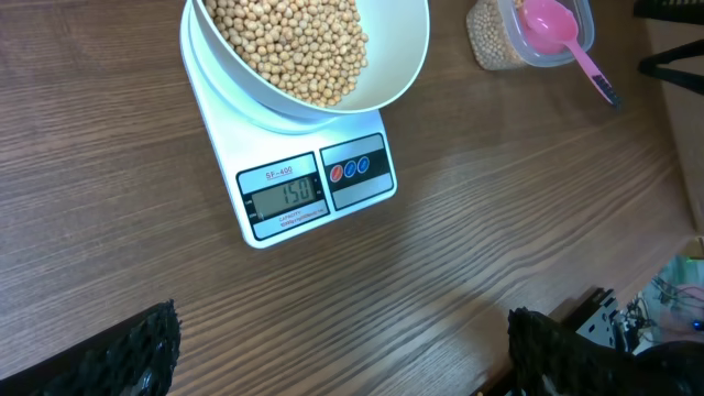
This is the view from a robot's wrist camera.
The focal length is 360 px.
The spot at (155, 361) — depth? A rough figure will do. Depth: 9 cm.
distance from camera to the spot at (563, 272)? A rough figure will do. Maybe 49 cm.
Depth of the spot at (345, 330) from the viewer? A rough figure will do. The spot at (345, 330) sits about 32 cm away.
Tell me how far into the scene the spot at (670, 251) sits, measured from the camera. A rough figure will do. It's about 66 cm away.
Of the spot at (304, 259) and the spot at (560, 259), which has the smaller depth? The spot at (304, 259), I think.
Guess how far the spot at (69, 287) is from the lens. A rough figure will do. Roughly 23 cm.
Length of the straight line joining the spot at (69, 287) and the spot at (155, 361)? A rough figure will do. I get 20 cm.
